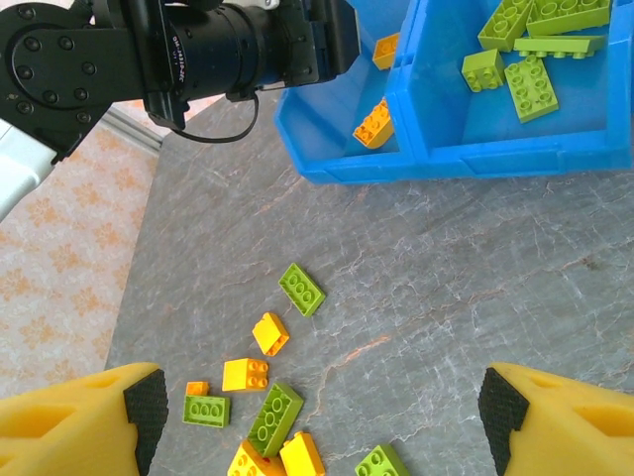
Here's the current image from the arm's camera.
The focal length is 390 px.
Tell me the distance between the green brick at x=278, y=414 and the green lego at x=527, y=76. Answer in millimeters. 405
